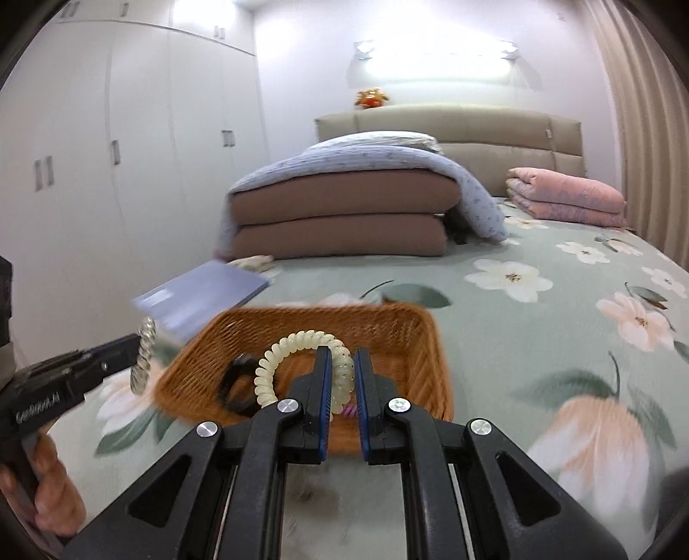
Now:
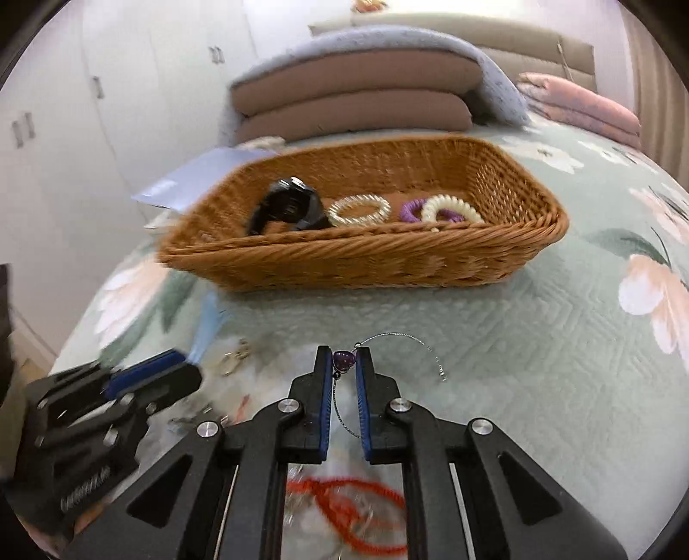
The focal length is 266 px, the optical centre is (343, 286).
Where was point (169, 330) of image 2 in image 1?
[160, 443]
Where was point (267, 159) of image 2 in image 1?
[243, 309]
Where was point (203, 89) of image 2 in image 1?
[213, 172]
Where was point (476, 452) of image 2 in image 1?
on the gripper
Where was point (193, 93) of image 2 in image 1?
[203, 174]
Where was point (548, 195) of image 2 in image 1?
[443, 401]
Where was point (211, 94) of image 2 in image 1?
[220, 177]
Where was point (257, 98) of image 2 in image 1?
[252, 210]
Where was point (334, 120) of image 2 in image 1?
[319, 243]
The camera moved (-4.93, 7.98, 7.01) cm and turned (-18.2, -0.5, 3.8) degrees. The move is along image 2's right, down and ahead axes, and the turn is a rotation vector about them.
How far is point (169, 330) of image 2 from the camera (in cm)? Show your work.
Same point in image 1: (160, 443)
Lens distortion: too large to triangulate
Depth by eye ≈ 19.5 cm
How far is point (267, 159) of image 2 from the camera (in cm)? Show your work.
Same point in image 1: (243, 309)
Lens distortion: too large to triangulate
Depth by eye ≈ 27.4 cm
